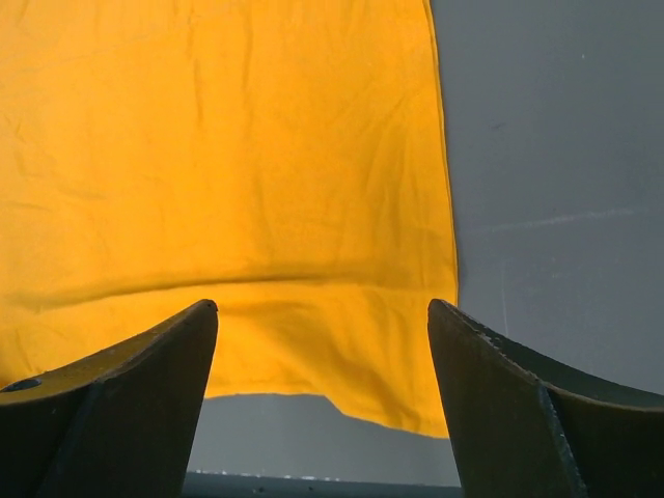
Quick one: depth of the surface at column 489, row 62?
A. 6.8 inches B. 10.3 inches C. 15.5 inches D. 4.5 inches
B.
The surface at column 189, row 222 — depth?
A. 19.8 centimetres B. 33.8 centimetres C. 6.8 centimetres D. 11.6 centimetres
B.
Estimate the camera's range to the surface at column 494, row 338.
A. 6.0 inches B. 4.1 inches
B.
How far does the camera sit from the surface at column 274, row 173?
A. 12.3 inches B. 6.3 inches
A.
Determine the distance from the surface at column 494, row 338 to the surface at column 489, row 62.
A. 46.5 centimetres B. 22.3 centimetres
B.
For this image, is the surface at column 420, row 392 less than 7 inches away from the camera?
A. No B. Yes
A.
